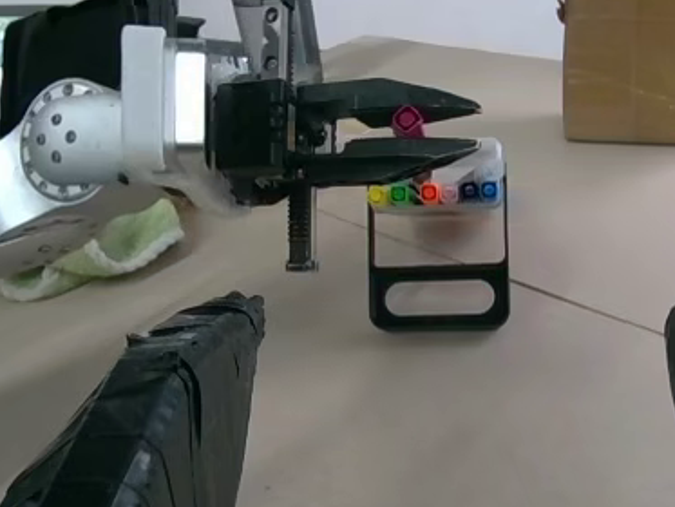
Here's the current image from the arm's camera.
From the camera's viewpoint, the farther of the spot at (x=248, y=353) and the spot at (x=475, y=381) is the spot at (x=475, y=381).
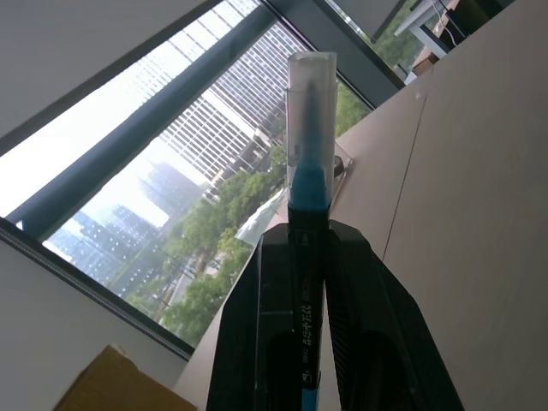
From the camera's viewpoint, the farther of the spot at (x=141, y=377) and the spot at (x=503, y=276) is the spot at (x=141, y=377).
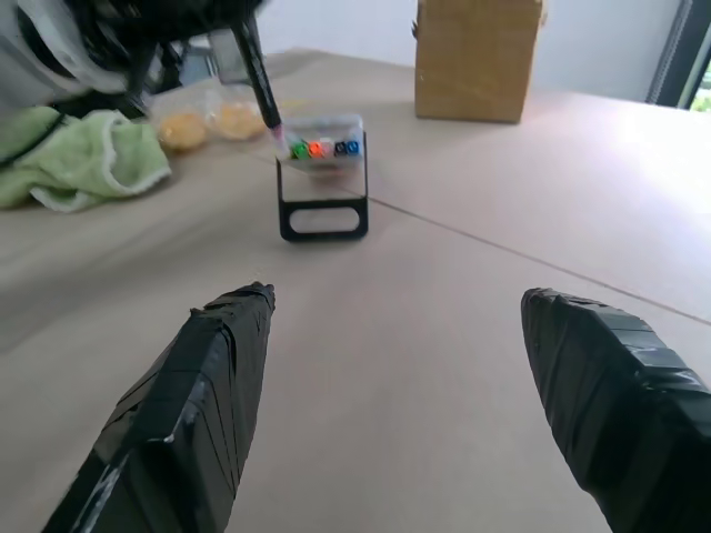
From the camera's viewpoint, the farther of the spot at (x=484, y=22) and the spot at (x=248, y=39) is the spot at (x=484, y=22).
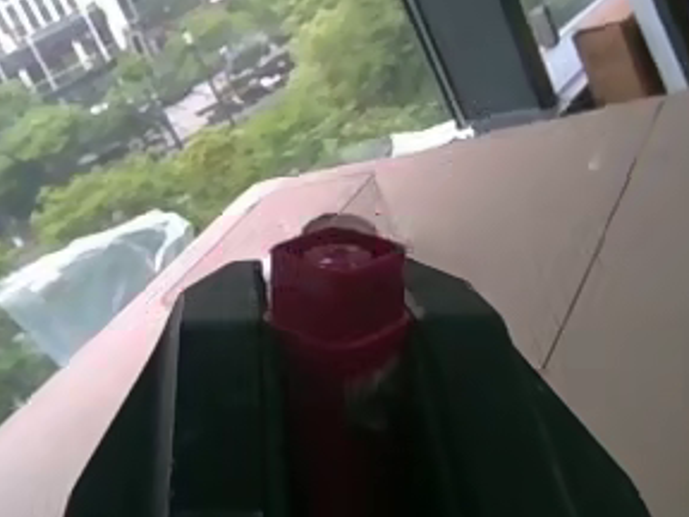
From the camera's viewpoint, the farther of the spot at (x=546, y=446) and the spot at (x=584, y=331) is the spot at (x=584, y=331).
